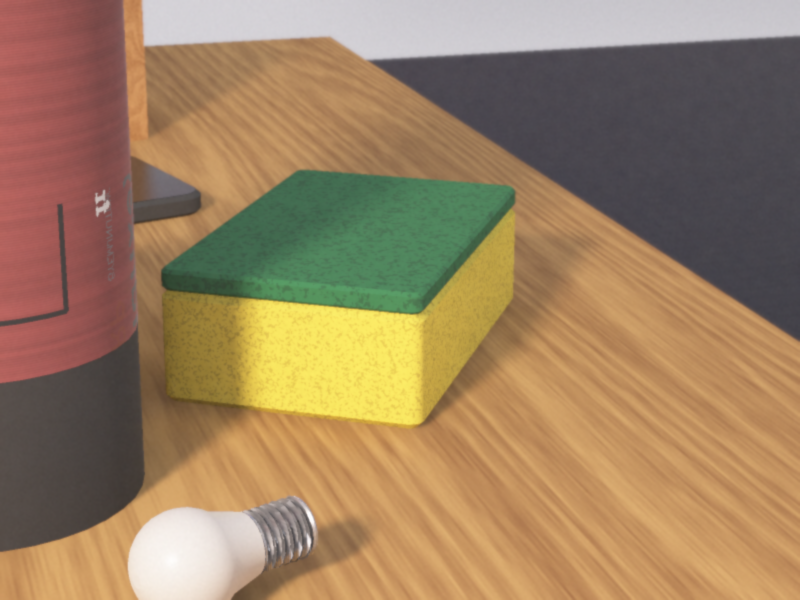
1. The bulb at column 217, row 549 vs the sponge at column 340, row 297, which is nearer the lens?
the bulb
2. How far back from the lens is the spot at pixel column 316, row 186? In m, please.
0.543 m
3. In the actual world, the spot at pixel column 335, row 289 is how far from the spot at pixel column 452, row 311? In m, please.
0.042 m
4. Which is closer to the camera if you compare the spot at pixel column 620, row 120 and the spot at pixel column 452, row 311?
the spot at pixel column 452, row 311
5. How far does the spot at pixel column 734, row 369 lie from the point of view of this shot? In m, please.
0.501 m
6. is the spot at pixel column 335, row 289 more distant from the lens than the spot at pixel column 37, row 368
yes
